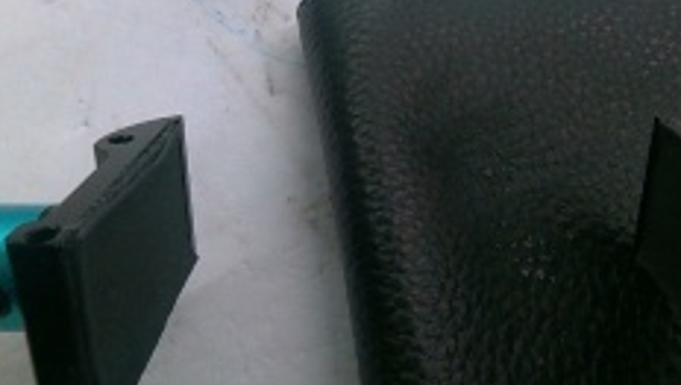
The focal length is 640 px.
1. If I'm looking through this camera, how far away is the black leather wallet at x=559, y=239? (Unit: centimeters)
The depth is 10.2 cm.
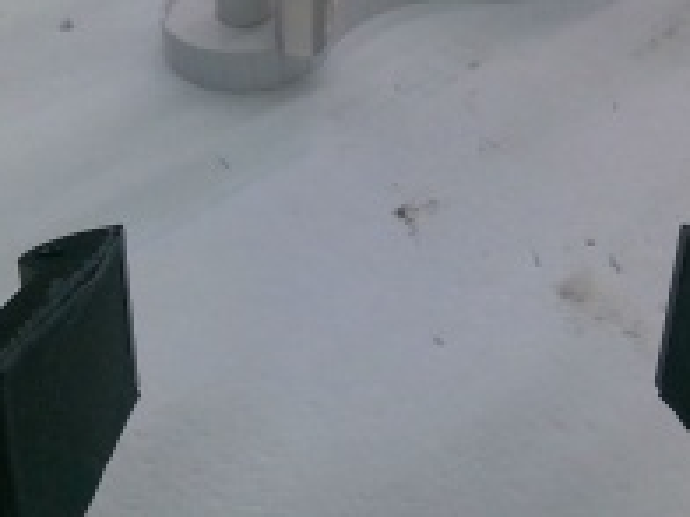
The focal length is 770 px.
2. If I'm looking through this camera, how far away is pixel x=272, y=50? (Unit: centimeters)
The depth is 24.9 cm.
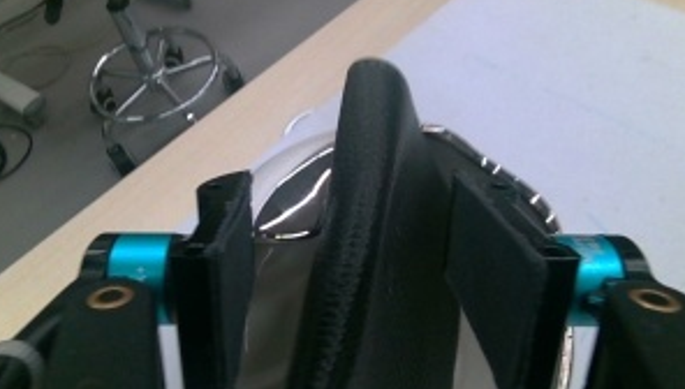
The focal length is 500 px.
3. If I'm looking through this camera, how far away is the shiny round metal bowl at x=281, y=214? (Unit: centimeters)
The depth is 15.5 cm.
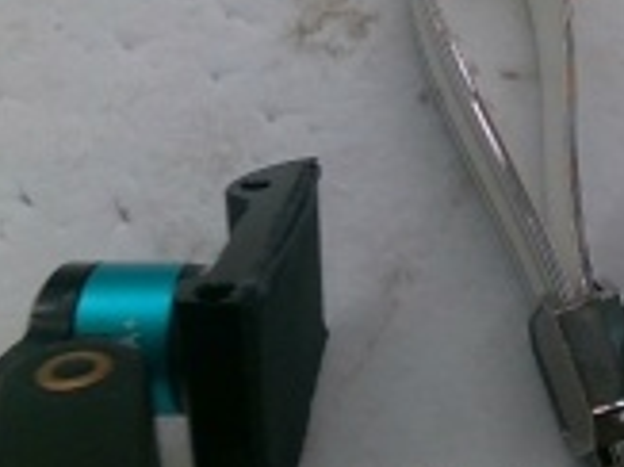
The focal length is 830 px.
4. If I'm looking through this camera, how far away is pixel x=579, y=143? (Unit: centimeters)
The depth is 11.7 cm.
